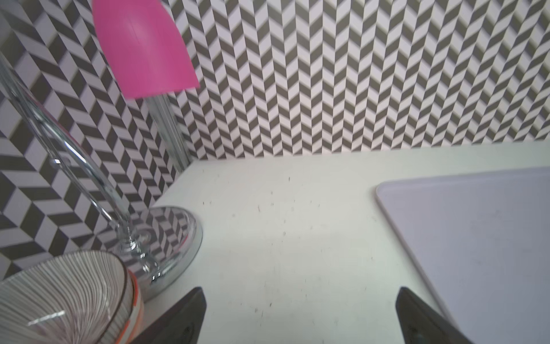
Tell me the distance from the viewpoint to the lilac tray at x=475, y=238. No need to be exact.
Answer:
245 millimeters
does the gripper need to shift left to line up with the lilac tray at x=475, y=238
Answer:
no
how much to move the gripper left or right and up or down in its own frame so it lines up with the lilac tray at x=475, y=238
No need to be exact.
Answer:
right: 239 millimeters and down: 82 millimeters
